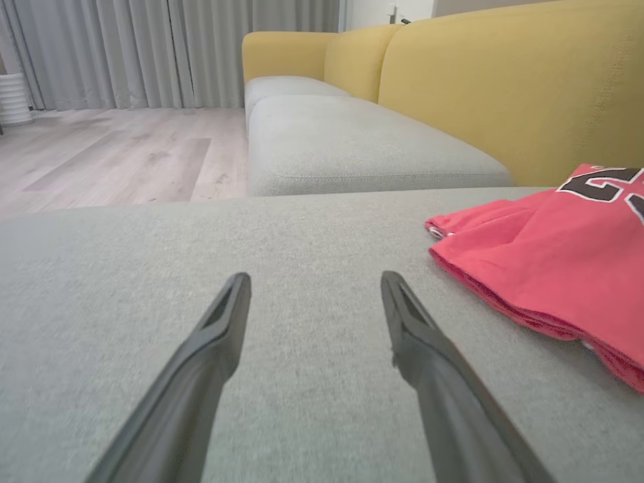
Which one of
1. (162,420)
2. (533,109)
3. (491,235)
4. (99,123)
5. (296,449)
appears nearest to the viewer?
(162,420)

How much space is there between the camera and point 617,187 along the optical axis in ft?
0.854

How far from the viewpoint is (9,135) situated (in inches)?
84.13

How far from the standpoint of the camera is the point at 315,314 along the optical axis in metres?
0.216

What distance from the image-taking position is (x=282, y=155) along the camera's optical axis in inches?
26.79

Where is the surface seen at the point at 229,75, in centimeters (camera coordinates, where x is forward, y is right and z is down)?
(329.2, -92.3, -166.3)

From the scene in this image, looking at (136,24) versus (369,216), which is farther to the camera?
(136,24)

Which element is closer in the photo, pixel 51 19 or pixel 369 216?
pixel 369 216

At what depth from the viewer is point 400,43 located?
135.3 cm

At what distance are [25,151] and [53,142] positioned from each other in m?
0.213

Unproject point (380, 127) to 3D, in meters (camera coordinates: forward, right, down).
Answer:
(0.853, 0.150, -0.291)

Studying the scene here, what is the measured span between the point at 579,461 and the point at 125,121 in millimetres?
3198

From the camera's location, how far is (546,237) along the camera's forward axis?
244 millimetres

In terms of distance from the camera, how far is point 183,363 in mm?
67

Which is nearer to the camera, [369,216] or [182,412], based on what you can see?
[182,412]

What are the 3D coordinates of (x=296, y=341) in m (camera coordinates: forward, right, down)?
(0.196, -0.016, 0.061)

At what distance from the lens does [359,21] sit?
2.655m

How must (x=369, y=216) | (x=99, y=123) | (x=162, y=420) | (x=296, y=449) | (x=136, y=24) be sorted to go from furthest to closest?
(x=136, y=24) → (x=99, y=123) → (x=369, y=216) → (x=296, y=449) → (x=162, y=420)

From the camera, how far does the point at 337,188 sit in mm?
622

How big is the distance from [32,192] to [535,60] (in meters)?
1.801

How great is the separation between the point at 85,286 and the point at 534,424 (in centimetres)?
30.0

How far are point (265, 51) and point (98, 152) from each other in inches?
59.33
